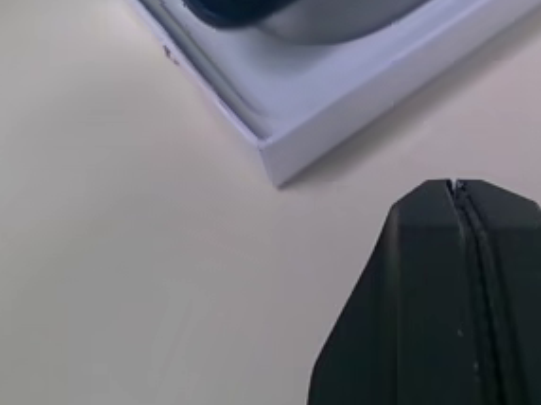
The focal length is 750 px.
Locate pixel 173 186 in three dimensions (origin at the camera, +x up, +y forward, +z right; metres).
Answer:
(0.004, 0.196, -0.024)

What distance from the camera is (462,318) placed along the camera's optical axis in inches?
2.57

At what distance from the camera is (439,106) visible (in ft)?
0.626

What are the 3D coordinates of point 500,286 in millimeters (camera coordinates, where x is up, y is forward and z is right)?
(-8, 68, 22)

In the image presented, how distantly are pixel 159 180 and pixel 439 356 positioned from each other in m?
0.142

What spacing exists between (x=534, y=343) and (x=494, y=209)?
0.022 metres

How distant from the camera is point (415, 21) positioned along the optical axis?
202mm

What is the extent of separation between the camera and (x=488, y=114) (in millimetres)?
187

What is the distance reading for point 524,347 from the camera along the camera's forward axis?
0.062 meters

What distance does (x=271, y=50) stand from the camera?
8.10 inches

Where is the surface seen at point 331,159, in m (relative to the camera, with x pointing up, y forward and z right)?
(0.011, 0.191, 0.016)

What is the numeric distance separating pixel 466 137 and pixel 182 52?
7.9 cm

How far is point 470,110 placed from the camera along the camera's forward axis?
18.8 centimetres

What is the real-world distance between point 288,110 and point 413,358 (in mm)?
139

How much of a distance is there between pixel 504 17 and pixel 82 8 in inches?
4.79

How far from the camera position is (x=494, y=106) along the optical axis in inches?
7.37

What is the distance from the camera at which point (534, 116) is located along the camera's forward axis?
184 mm
